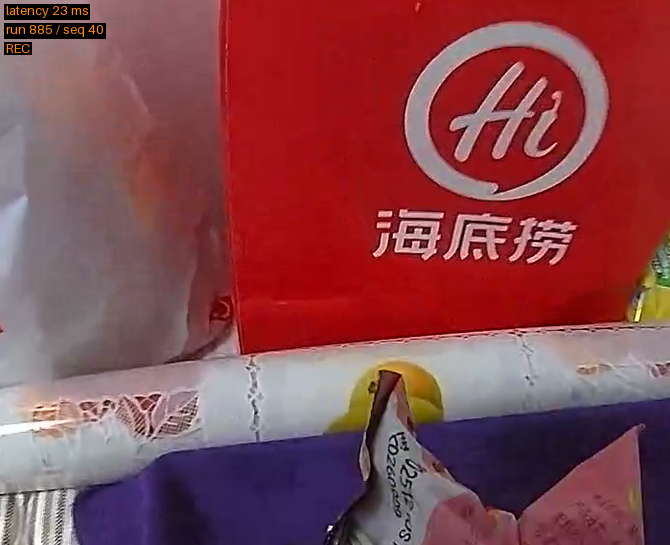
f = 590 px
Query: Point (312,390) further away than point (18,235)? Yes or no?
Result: Yes.
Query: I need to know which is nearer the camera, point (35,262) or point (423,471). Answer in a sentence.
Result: Of point (35,262) and point (423,471), the one in front from the camera's view is point (423,471).
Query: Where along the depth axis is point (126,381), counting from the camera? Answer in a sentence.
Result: The distance between the camera and point (126,381) comes out to 9 in.
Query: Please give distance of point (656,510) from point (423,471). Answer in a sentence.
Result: Measured in 3D, the distance from point (656,510) to point (423,471) is 9 in.
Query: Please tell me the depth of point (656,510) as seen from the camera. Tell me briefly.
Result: Point (656,510) sits 10 in from the camera.
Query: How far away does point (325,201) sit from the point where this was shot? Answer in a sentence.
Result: Seen from the camera, point (325,201) lies at a depth of 10 in.
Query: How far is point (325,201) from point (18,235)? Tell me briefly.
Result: Point (325,201) and point (18,235) sit about 5 in from each other.
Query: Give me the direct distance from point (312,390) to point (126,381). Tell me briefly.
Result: The straight-line distance between point (312,390) and point (126,381) is 3 in.
